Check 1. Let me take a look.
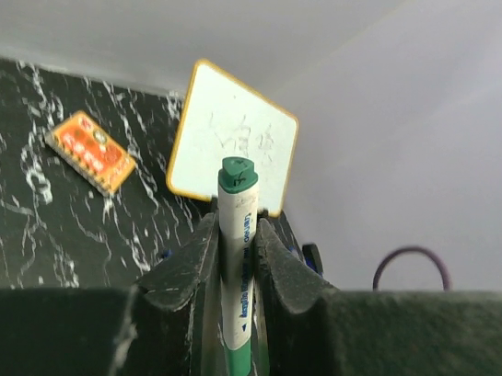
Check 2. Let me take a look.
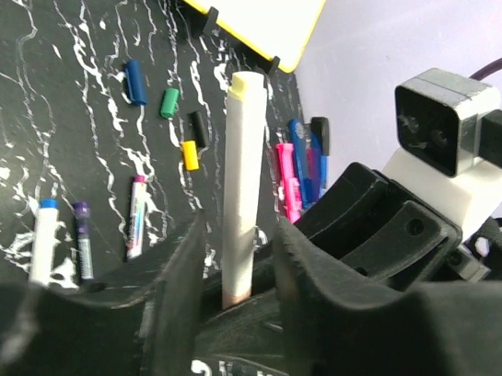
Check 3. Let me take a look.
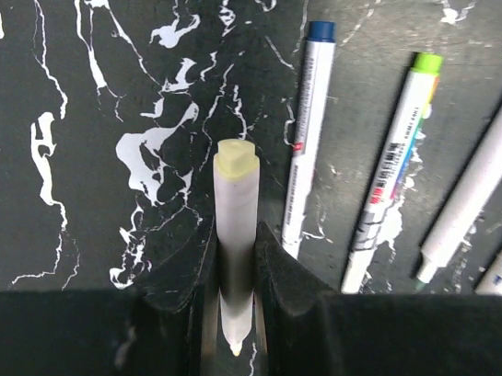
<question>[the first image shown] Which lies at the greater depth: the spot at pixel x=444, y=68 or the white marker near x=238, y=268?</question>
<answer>the spot at pixel x=444, y=68</answer>
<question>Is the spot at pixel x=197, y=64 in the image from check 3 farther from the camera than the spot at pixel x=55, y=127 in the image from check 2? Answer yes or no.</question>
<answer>no</answer>
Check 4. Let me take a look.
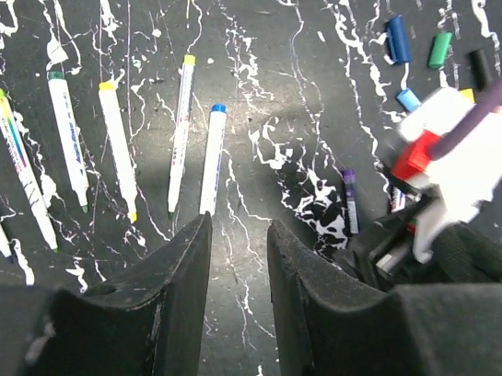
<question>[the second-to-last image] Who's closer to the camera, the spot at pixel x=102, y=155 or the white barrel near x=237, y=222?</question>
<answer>the white barrel near x=237, y=222</answer>
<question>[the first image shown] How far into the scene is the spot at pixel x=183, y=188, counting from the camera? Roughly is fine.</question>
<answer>around 55 centimeters</answer>
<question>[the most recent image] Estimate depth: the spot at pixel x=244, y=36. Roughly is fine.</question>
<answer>around 30 centimeters</answer>
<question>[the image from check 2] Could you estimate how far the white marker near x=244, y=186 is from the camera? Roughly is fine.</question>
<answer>around 13 centimeters</answer>
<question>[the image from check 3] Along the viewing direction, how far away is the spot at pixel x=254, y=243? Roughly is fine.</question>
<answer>around 11 centimeters</answer>
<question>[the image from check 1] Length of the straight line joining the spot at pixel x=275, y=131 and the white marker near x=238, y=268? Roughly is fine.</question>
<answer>around 59 centimeters</answer>
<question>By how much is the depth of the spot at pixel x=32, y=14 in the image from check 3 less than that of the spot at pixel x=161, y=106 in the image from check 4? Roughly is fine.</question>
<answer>14 centimeters</answer>
